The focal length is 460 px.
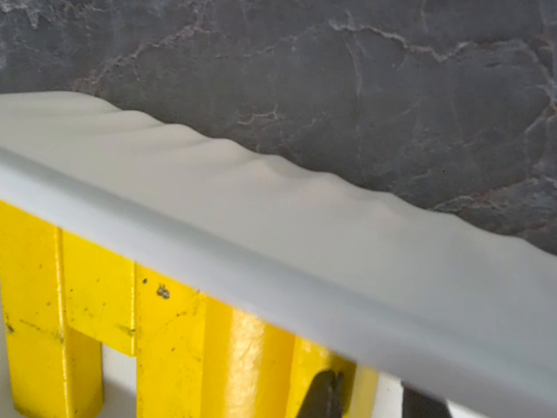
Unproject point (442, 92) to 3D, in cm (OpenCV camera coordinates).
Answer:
(3.9, -2.6, 10.2)

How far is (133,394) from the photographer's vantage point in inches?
7.74

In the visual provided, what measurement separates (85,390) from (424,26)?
0.171 m

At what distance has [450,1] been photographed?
0.312 feet

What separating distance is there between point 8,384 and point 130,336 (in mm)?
83

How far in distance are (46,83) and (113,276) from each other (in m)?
0.070

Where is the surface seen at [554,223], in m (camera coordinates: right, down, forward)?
(0.064, 0.003, 0.098)

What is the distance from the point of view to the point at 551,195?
0.096 meters

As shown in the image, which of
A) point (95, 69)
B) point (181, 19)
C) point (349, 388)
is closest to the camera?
point (349, 388)

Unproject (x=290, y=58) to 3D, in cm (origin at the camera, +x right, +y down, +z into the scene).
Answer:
(0.4, -3.8, 12.0)

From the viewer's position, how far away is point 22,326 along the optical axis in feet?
0.615

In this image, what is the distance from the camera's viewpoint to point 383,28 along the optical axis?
0.105 metres

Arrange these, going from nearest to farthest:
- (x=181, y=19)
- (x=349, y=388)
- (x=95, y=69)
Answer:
(x=349, y=388)
(x=181, y=19)
(x=95, y=69)

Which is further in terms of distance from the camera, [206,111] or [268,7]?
[206,111]

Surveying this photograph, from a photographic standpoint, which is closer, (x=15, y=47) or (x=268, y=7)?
(x=268, y=7)

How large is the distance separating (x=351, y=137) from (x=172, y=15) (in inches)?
2.50

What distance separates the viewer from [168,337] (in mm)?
150

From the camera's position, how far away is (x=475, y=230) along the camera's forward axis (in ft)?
0.348

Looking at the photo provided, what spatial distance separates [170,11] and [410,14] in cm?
7.2

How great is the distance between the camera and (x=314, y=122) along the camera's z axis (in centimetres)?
12.2

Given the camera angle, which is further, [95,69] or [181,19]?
[95,69]

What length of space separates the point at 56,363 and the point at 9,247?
1.60 inches

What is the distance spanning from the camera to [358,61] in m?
0.111
